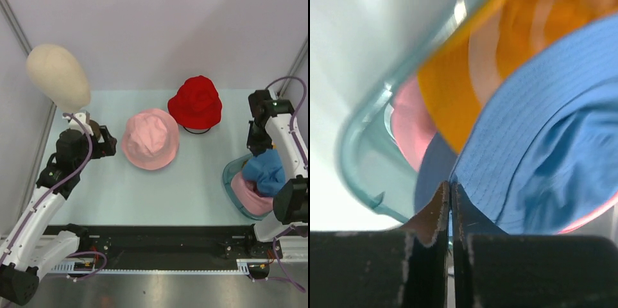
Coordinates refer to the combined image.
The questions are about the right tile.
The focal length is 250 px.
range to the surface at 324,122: 29 cm
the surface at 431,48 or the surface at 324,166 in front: the surface at 431,48
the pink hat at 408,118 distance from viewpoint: 30 cm
